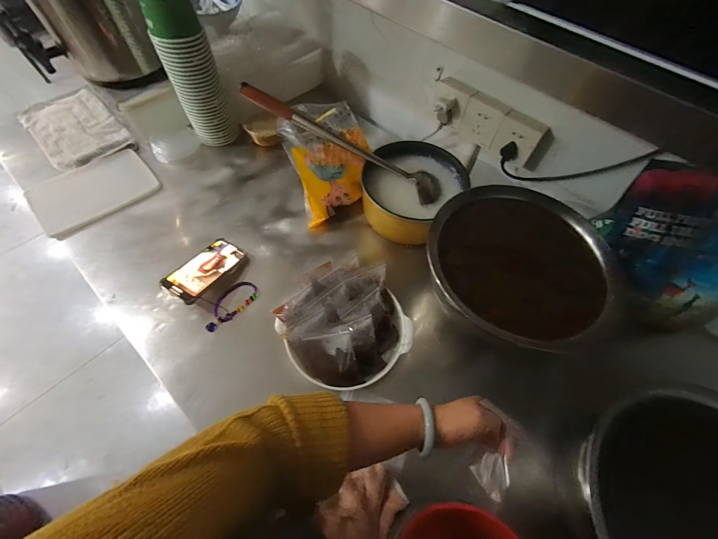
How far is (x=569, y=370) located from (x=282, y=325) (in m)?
0.565

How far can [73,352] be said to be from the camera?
1292mm

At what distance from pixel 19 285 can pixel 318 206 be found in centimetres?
151.8

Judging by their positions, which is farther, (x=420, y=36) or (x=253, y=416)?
(x=420, y=36)

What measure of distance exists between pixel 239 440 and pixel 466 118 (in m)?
0.745

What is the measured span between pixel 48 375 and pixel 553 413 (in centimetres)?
176.5

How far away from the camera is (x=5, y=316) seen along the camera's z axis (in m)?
1.282

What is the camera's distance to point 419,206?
2.104ft

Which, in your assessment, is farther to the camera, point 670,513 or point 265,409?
point 670,513

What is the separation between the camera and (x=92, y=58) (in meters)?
0.747

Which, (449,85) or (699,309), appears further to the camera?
(449,85)

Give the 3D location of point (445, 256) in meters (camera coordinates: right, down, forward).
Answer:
(0.151, -0.022, 0.536)

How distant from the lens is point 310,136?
639 mm

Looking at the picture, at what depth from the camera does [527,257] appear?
0.595 metres

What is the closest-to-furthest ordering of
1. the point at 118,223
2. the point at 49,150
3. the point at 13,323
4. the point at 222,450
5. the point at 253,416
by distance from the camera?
1. the point at 222,450
2. the point at 253,416
3. the point at 118,223
4. the point at 49,150
5. the point at 13,323

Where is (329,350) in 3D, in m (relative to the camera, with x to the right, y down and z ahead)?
(-0.051, 0.138, 0.526)

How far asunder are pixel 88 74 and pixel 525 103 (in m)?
1.034

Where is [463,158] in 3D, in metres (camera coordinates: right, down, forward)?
(0.276, -0.293, 0.817)

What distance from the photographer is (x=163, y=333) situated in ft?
1.884

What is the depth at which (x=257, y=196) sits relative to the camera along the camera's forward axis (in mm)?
770

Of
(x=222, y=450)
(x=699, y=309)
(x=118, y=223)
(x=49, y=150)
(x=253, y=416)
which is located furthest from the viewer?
(x=49, y=150)

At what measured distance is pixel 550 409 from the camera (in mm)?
613

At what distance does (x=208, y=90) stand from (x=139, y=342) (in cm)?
59.0
